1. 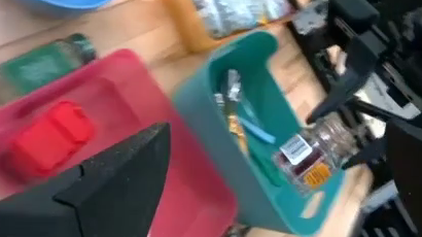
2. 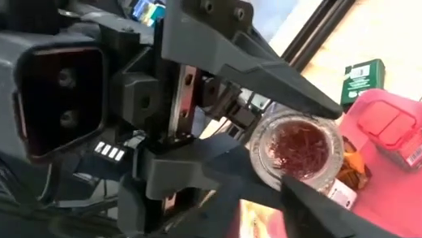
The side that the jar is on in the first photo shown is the right.
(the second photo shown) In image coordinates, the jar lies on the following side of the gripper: right.
